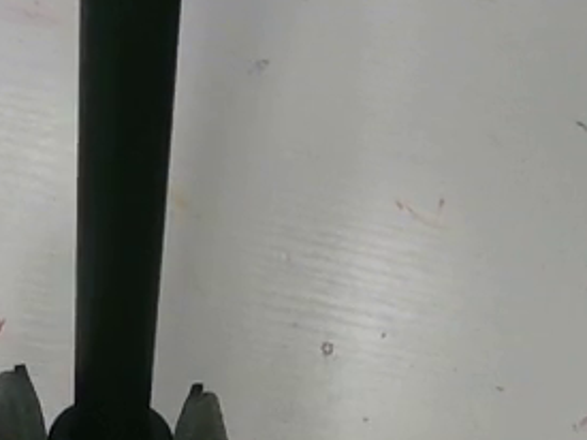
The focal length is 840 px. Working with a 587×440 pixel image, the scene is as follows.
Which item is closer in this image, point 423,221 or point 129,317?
point 129,317

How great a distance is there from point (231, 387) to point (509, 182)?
0.429ft

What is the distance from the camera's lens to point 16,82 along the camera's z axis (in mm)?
291

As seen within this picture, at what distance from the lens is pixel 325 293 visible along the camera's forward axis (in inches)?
11.61

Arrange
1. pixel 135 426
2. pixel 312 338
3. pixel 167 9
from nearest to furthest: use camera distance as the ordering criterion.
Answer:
1. pixel 167 9
2. pixel 135 426
3. pixel 312 338

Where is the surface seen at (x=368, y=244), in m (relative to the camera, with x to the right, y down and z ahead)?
(0.026, 0.009, 0.305)

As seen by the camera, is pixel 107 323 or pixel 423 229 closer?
pixel 107 323

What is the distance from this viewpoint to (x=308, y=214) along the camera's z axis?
303 mm

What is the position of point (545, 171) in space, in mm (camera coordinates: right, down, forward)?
(92, -17, 332)

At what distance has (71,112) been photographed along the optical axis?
0.959 ft

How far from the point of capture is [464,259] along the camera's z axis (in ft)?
1.025

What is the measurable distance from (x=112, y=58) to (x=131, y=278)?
0.028 m

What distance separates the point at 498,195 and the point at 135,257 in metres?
0.241

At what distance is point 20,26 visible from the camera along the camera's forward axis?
0.298 m

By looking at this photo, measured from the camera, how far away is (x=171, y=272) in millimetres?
283

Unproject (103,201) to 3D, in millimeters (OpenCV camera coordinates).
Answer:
(-23, -2, 99)

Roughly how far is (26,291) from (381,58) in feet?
0.520

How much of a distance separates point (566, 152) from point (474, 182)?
40 millimetres

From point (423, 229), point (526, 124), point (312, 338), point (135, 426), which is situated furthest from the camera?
point (526, 124)

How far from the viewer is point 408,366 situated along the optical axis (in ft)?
0.965

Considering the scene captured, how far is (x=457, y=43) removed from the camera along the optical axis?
1.118ft

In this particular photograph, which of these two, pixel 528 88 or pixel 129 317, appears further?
pixel 528 88

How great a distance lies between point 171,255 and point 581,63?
18.1 centimetres
